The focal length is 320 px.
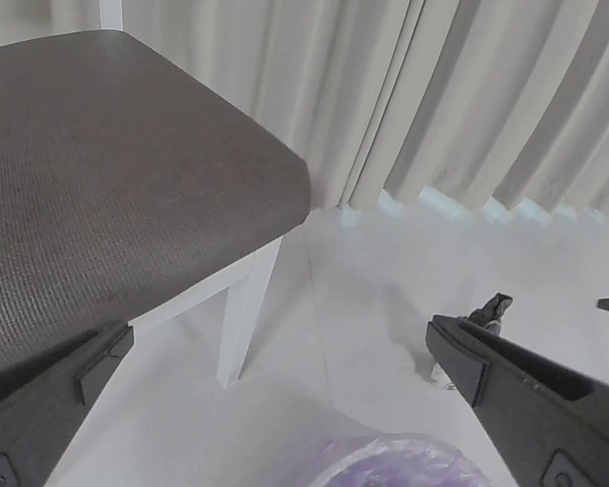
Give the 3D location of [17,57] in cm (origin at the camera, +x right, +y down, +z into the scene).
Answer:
(-28.1, -16.6, 20.1)

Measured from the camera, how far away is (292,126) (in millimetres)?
611

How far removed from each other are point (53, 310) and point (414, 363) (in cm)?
63.1

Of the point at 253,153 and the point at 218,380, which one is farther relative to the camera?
the point at 218,380

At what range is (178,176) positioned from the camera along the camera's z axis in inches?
6.14

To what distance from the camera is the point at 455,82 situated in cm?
60.6

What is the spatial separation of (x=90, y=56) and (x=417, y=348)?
2.321ft

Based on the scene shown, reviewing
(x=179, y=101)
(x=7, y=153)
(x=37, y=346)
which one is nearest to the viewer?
(x=37, y=346)

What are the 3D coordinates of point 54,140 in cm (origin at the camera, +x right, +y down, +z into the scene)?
(-14.7, -5.4, 14.7)

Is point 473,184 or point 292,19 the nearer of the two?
point 292,19

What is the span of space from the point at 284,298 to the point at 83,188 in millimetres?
530

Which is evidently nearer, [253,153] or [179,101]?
[253,153]

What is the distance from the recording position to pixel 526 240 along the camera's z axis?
0.948m

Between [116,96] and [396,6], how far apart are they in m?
0.481

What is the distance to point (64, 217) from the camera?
12.1 centimetres

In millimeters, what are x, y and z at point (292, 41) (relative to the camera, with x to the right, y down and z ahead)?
(-16, -365, 506)

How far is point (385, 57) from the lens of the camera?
1.673 feet

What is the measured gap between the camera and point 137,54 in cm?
25.0

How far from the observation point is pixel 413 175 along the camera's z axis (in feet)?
2.625

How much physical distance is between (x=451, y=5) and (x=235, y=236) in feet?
1.951

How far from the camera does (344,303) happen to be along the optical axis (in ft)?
2.188

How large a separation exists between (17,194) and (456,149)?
941 mm

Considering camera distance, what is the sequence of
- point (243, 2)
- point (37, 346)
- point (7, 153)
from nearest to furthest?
point (37, 346) < point (7, 153) < point (243, 2)
